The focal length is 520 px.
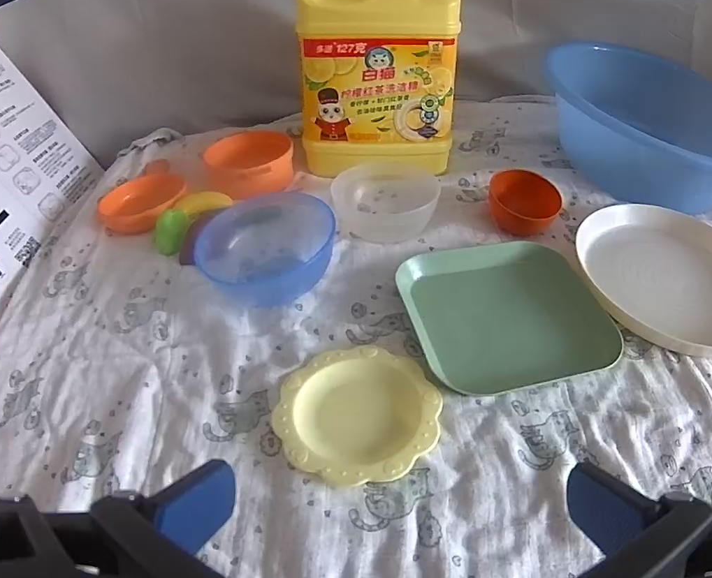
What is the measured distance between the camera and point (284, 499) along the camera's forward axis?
0.260m

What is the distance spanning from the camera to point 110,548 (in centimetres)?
7.8

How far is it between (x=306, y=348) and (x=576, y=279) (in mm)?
210

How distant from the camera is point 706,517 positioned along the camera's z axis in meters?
0.073

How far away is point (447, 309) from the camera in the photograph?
368mm

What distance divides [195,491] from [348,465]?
0.547ft

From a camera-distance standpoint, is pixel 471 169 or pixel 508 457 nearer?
pixel 508 457

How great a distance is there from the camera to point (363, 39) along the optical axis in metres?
0.425

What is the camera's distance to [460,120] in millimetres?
571

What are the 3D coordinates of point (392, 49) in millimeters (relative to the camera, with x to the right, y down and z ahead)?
(29, -215, 430)

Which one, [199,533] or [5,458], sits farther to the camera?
[5,458]

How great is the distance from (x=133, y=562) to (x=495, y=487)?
0.230 metres

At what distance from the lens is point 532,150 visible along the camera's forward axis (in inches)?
21.60

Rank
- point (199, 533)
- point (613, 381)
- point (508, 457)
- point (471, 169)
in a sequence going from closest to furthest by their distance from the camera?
1. point (199, 533)
2. point (508, 457)
3. point (613, 381)
4. point (471, 169)

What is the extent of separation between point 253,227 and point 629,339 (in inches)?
11.96

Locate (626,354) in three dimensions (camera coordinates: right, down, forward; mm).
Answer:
(190, 43, 329)

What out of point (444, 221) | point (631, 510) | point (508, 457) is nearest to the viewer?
point (631, 510)

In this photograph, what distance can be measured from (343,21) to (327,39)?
0.072 ft

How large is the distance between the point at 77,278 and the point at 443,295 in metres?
0.319

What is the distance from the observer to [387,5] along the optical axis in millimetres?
406

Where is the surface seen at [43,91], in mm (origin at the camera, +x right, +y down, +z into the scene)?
(-451, -292, 612)

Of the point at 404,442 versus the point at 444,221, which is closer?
the point at 404,442

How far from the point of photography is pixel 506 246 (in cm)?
40.4
